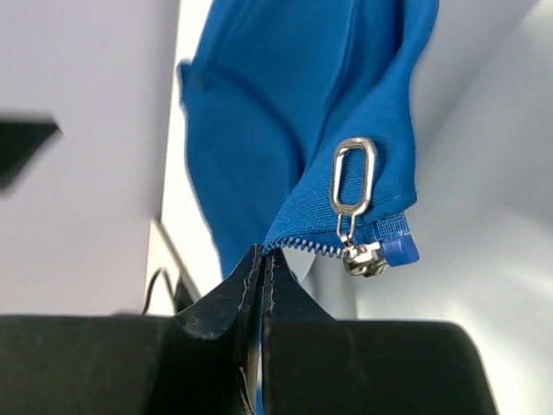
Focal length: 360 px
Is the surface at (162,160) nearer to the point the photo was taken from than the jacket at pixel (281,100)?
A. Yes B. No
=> B
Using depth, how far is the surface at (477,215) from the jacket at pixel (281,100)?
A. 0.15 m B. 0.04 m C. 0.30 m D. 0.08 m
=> A
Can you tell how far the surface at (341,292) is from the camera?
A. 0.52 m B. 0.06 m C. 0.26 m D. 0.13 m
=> C
